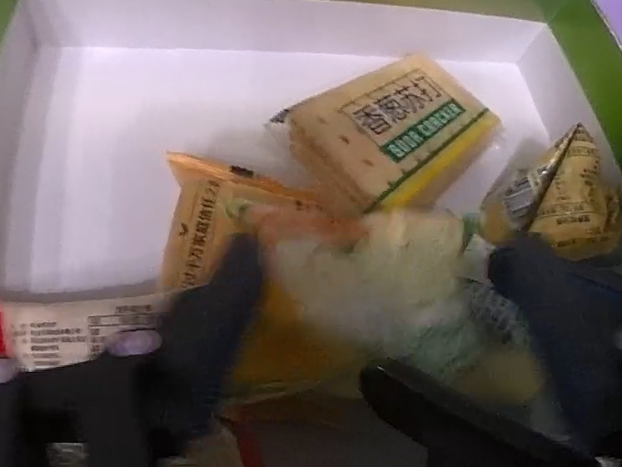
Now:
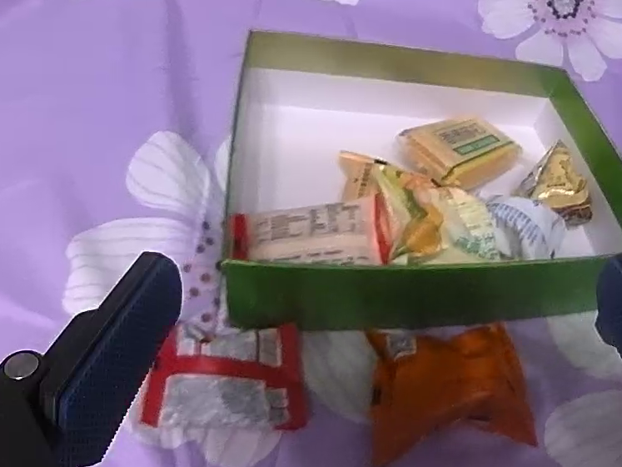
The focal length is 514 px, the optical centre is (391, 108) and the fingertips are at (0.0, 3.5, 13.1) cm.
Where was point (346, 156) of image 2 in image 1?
[181, 161]
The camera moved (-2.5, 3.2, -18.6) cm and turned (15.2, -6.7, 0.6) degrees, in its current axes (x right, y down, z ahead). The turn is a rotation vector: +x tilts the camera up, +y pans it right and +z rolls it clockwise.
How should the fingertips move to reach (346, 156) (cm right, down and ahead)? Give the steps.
Match in image 1: (181, 161)
Lens distortion: large, but it has little effect on this depth
With the camera's turn undone = (181, 161) rotated by (-15.2, 6.7, -0.6) degrees = (239, 303)
Disparity in y = 303 - 156 = 147 px
Pixels from centre = 303 - 108 = 195 px
Depth = (focal length * move down - pixels from centre * move ahead) / disparity = (514 * 3.2 - 195 * (-18.6)) / 147 = (1644.8 - (-3627)) / 147 = 5271.8 / 147 = 35.9 cm
Right of the camera = (x - centre x) * depth / focal length = (346 - 391) * 35.9 / 514 = -3.1 cm
Down from the camera = (y - centre y) * depth / focal length = (156 - 108) * 35.9 / 514 = 3.4 cm
Offset = (right, down, depth) - fingertips = (-3.1, 3.4, 35.9) - (0.0, 3.5, 13.1) = (-3.1, -0.1, 22.8) cm
Between the fingers? no
